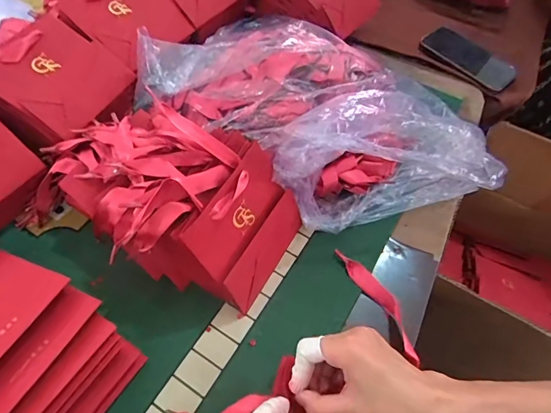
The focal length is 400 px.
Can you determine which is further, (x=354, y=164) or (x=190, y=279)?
(x=354, y=164)

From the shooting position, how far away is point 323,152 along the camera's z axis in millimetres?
407

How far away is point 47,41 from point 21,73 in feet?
0.185

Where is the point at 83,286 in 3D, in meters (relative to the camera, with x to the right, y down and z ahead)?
(-0.219, 0.091, 0.447)

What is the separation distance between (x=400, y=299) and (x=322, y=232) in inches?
4.80

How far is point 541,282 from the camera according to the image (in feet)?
2.773

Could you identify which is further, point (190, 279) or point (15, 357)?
point (190, 279)

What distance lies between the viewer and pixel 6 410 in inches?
12.56

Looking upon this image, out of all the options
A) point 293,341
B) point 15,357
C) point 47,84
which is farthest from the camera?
point 47,84

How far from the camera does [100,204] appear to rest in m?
0.414

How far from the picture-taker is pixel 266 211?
451 millimetres

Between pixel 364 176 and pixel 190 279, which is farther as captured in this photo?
pixel 364 176

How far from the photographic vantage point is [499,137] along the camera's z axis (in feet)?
2.574

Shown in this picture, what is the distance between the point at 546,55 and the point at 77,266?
0.942 meters

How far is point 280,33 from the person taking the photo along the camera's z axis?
0.566m

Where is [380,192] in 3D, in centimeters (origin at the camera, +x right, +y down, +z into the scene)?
(13.7, -1.8, 52.6)

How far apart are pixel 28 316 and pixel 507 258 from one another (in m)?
0.885

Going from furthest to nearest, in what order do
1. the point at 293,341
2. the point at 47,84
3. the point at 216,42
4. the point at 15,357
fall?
the point at 216,42 → the point at 47,84 → the point at 293,341 → the point at 15,357

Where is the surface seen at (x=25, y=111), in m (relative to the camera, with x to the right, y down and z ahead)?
(-0.295, -0.112, 0.456)

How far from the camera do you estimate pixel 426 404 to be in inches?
12.70

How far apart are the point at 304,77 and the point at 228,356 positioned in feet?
1.168

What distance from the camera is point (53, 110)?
468mm

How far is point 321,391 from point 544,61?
32.67 inches
